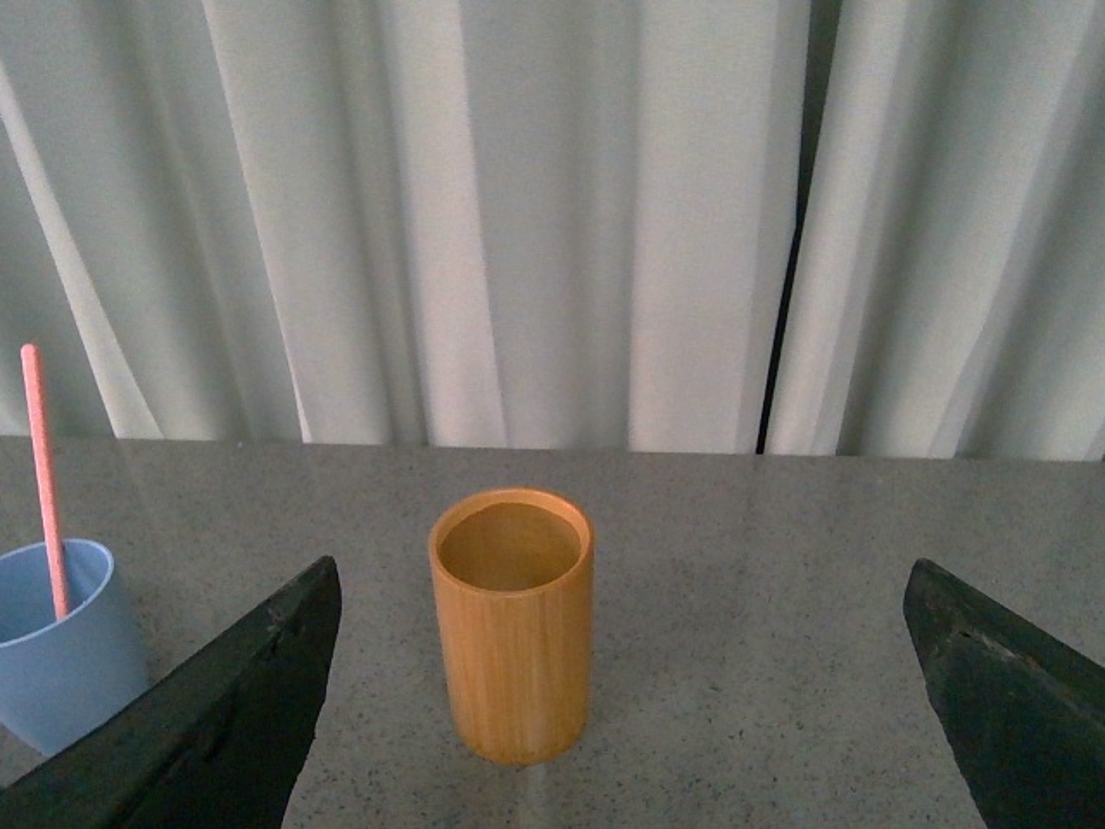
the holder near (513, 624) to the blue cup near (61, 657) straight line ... 8.8 inches
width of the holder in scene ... 2.9 inches
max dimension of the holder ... 5.8 inches
